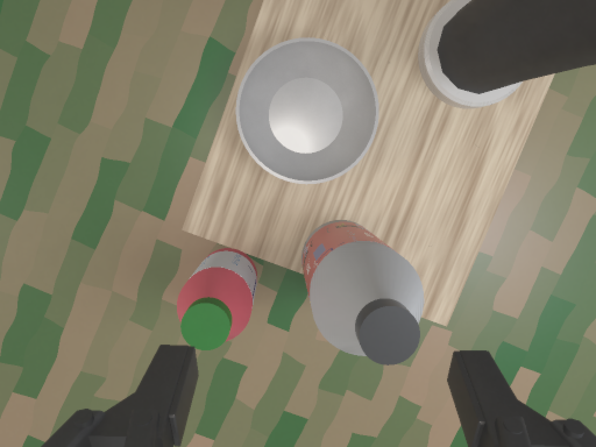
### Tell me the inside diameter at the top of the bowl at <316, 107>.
~4.2 inches.

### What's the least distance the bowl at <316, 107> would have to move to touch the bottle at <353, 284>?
~1.4 inches.

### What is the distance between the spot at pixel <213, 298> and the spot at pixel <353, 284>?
~3.6 inches.

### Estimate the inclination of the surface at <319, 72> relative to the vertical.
~46°.

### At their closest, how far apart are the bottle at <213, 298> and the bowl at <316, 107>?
~2.8 inches.

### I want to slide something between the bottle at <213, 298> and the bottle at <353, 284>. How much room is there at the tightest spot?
~1.6 inches.

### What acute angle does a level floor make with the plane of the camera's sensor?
~8°.

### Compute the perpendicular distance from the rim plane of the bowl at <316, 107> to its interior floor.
~1.1 inches.

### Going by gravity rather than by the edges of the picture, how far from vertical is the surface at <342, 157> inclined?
~38°.

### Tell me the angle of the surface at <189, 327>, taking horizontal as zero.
~0°.

